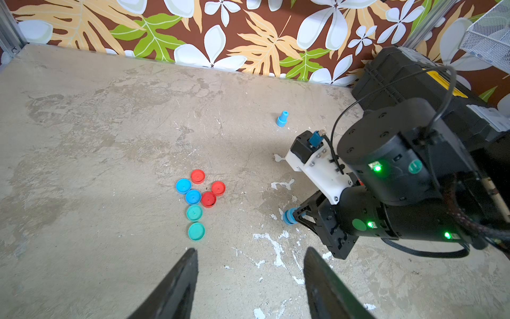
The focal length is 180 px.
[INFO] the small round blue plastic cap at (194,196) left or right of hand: Left.
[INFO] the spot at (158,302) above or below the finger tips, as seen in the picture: Below.
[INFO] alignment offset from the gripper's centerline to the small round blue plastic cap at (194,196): 4.1 in to the left, 4.5 in down.
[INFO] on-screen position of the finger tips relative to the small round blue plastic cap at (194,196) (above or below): Below.
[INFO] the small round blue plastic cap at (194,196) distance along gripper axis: 7.5 in.
